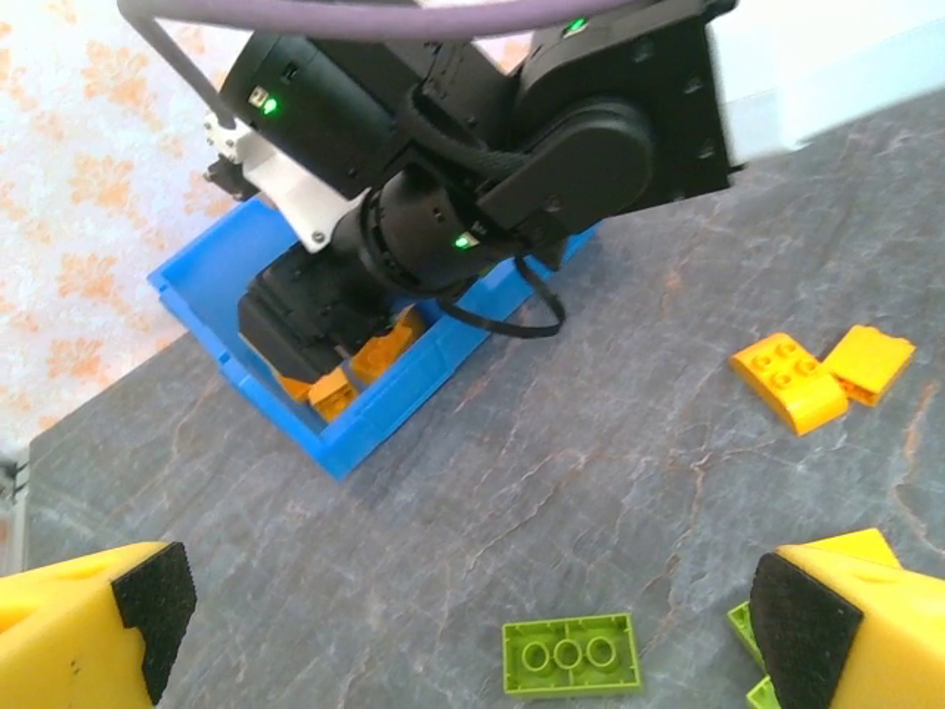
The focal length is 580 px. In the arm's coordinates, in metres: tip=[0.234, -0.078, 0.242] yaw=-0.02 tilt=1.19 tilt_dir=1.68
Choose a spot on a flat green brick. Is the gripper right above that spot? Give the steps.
Flat green brick: pixel (573, 653)
Where the gripper would land: below the picture
Gap right in the picture ≈ -0.023 m
Gap up in the picture ≈ 0.041 m
Picture right, in the arm's axes = (cos(yaw), sin(yaw)) = (cos(-0.02), sin(-0.02)) = (1.000, -0.020)
Picture up, in the arm's axes = (-sin(yaw), cos(yaw)) = (0.020, 1.000)
Move = gap right × picture right + gap up × picture up = -0.023 × (1.000, -0.020) + 0.041 × (0.020, 1.000) = (-0.022, 0.041) m
New position = tip + move = (0.234, -0.078) + (-0.022, 0.041) = (0.212, -0.037) m
Length of the move = √((-0.022)² + 0.041²) = 0.047 m
Lined up (within 0.02 m)? 0.047 ≥ 0.02, so no
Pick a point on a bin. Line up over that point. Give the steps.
Bin: pixel (340, 429)
Where the gripper would land: below the picture
Gap right in the picture ≈ -0.151 m
Gap up in the picture ≈ 0.175 m
Picture right, in the arm's axes = (cos(yaw), sin(yaw)) = (cos(-0.02), sin(-0.02)) = (1.000, -0.020)
Picture up, in the arm's axes = (-sin(yaw), cos(yaw)) = (0.020, 1.000)
Move = gap right × picture right + gap up × picture up = -0.151 × (1.000, -0.020) + 0.175 × (0.020, 1.000) = (-0.147, 0.178) m
New position = tip + move = (0.234, -0.078) + (-0.147, 0.178) = (0.087, 0.100) m
Length of the move = √((-0.147)² + 0.178²) = 0.231 m
Lined up before the move (within 0.02 m)? 0.231 ≥ 0.02, so no
